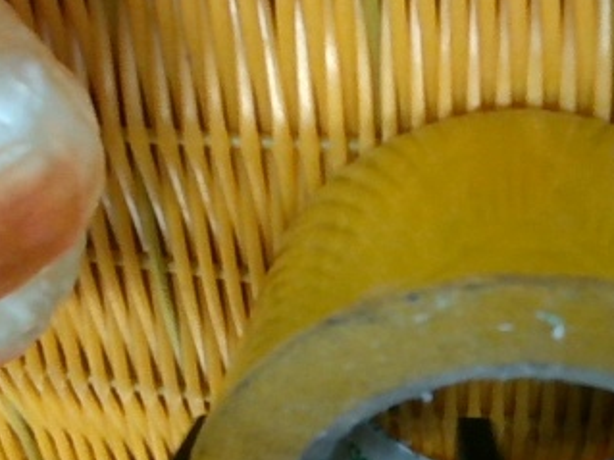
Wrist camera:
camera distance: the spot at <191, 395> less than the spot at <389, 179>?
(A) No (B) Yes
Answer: (A) No
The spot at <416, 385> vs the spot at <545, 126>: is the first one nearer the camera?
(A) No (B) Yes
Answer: (B) Yes
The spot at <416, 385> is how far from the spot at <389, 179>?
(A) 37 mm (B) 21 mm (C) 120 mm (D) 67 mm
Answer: (A) 37 mm
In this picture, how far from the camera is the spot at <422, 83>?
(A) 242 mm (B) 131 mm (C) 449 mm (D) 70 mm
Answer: (B) 131 mm
